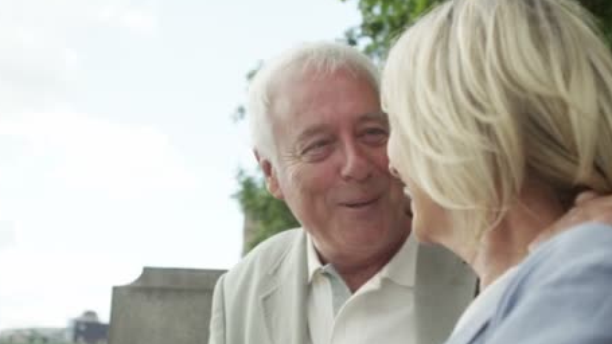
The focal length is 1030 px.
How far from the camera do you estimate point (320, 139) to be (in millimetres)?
2875

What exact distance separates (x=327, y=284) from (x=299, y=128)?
45 centimetres

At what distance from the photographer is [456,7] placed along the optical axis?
173 centimetres

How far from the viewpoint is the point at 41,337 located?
94.9 feet

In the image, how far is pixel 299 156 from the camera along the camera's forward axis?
9.48 ft

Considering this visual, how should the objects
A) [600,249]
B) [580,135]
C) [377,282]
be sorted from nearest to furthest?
[600,249] → [580,135] → [377,282]

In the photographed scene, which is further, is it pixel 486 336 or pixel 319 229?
pixel 319 229

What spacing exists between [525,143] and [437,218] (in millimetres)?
257

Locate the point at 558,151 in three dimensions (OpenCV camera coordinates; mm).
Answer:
(383, -32, 1552)

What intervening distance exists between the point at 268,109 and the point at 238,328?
0.63m

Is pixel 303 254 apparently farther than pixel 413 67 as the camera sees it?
Yes

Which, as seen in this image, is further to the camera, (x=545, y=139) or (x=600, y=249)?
(x=545, y=139)

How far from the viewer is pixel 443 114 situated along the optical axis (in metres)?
1.57

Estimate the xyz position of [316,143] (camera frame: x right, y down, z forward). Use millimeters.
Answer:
(30, -81, 2879)

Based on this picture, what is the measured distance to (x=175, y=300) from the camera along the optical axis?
12.6ft

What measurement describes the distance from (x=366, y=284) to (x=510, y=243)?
3.99 feet

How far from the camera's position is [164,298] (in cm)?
385

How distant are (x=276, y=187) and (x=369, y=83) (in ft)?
1.39

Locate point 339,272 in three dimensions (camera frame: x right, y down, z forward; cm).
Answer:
(10, 28, 291)

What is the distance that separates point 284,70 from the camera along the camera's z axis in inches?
117

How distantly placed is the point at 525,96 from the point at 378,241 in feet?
4.30

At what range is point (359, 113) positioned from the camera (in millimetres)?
2863

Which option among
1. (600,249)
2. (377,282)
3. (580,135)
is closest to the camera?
(600,249)
